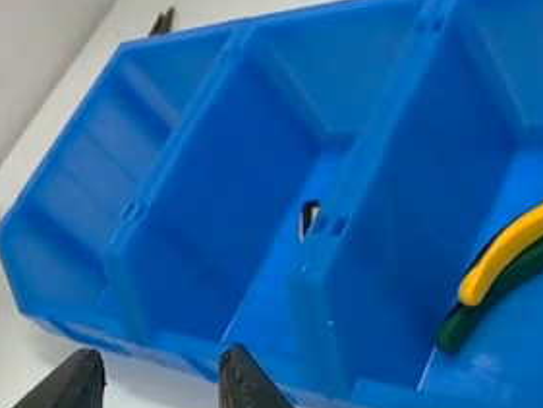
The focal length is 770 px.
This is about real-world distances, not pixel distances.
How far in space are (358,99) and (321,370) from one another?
23.2cm

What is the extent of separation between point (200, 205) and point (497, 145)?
186 mm

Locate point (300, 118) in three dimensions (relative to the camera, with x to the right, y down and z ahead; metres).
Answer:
(0.020, -0.062, 0.577)

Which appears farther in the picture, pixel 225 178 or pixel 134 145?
pixel 134 145

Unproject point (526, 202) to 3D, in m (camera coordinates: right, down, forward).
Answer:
(0.147, 0.000, 0.464)

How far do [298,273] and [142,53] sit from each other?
12.81 inches

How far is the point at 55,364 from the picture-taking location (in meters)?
0.610

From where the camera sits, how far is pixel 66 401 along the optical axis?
4.24 inches

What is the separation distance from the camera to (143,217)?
468 millimetres

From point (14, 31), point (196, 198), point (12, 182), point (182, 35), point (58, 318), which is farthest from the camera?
point (14, 31)

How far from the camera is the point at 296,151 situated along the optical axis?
575 millimetres

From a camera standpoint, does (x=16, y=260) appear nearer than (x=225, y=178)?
No

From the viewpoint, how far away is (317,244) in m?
0.371

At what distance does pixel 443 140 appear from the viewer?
432 mm

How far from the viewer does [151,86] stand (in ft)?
2.140

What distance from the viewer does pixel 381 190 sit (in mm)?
391

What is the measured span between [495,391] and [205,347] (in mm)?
162

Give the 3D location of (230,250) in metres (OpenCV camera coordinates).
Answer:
(-0.029, 0.032, 0.527)

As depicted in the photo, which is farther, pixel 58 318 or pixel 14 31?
pixel 14 31

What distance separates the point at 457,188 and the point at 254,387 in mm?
348

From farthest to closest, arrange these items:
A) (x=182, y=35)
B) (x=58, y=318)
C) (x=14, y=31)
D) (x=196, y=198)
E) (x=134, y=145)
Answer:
1. (x=14, y=31)
2. (x=134, y=145)
3. (x=182, y=35)
4. (x=58, y=318)
5. (x=196, y=198)

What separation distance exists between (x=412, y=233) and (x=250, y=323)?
0.499 feet

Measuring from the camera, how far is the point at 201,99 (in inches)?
20.27
